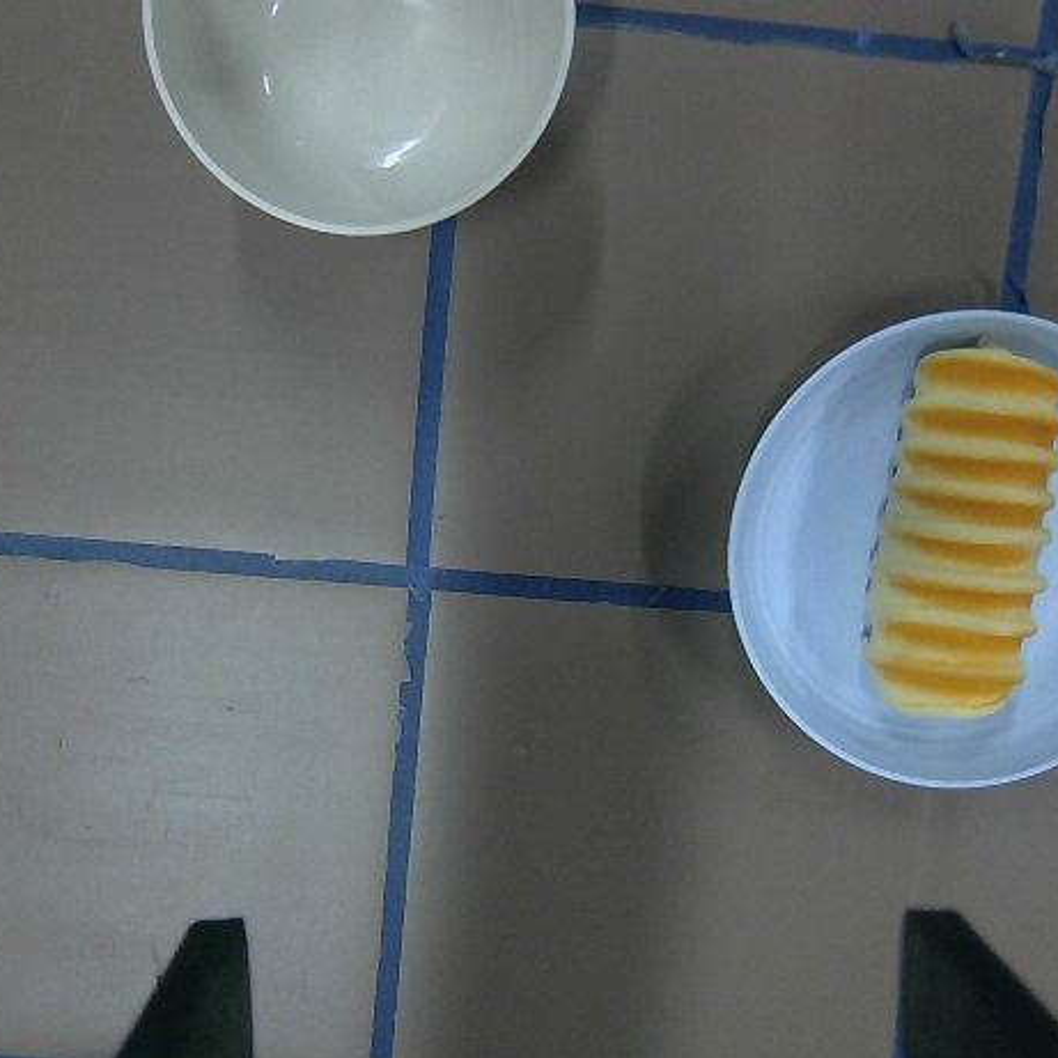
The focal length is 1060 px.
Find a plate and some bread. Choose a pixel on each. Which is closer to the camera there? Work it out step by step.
Plate: at (802, 574), depth: about 46.8 cm
Bread: at (962, 561), depth: about 42.5 cm
Comparison: 42.5 < 46.8
Answer: bread
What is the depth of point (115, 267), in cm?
44.9
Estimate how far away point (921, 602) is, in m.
0.434
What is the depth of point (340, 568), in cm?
46.6
